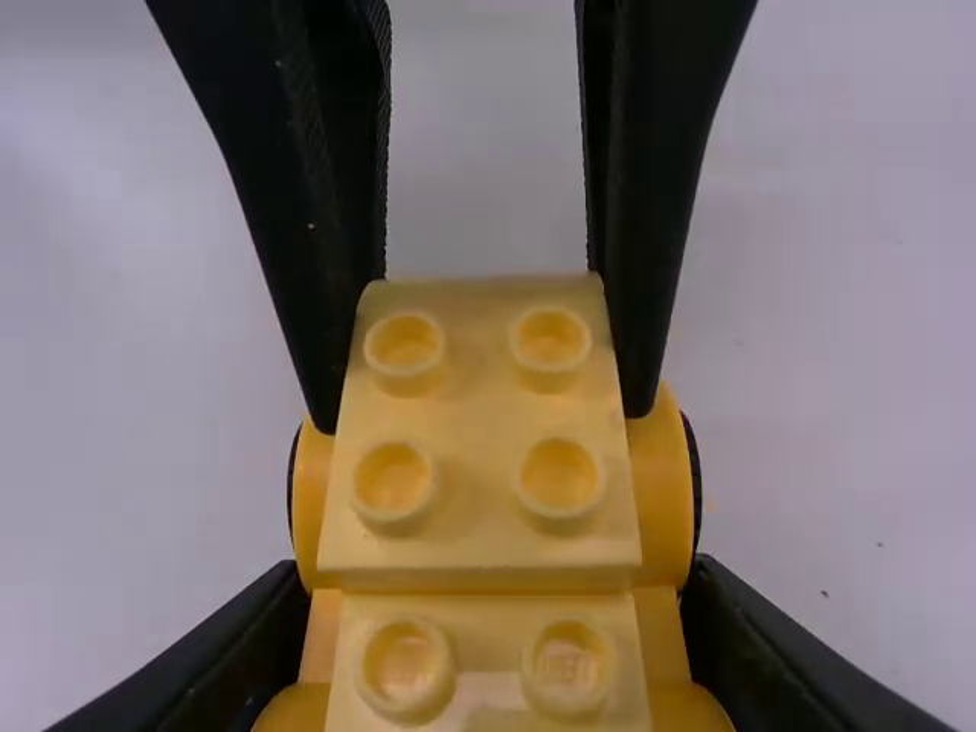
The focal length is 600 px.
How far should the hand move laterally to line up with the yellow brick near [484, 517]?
Around 0.1cm to the left.

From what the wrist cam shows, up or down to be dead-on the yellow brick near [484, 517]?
Up in the wrist-cam view.

